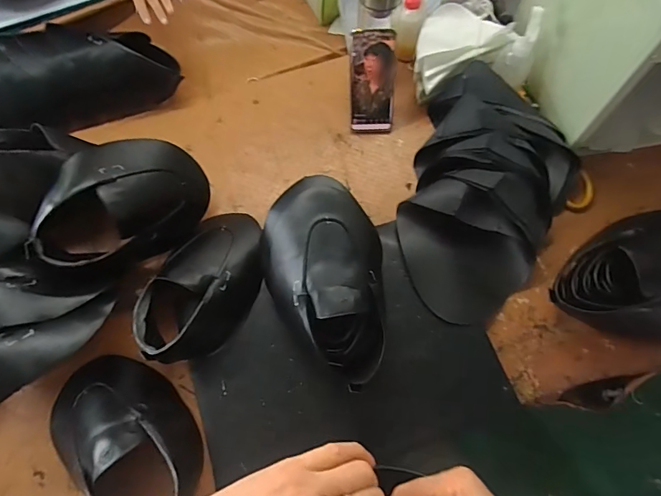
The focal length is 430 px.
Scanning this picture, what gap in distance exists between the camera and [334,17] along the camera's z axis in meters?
0.869

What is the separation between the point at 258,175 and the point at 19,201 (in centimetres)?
34.2

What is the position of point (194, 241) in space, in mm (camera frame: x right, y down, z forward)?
(-202, -10, 637)

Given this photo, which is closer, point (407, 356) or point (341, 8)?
point (407, 356)

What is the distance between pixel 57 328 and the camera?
527mm

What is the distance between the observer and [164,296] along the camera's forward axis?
62.5 cm

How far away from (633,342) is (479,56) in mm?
512

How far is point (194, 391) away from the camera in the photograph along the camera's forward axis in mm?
588

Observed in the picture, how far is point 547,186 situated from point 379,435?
0.455m

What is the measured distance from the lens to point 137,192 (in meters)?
0.586

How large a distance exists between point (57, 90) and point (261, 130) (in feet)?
1.149

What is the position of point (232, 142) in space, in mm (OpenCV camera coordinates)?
(-172, -186, 752)

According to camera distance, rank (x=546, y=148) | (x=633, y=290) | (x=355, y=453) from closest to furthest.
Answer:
(x=355, y=453) < (x=633, y=290) < (x=546, y=148)

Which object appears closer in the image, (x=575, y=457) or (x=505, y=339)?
(x=505, y=339)

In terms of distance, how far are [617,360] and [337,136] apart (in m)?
0.552

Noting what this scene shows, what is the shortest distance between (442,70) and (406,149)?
0.463ft

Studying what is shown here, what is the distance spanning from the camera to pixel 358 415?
1.836 feet

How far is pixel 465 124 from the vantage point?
68.7 centimetres

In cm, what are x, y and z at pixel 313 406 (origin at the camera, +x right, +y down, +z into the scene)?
(-2.3, 20.8, 56.3)

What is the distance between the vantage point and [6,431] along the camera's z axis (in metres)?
0.582

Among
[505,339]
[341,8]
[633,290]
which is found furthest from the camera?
[341,8]

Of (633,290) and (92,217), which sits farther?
(92,217)

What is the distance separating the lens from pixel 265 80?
2.747 feet
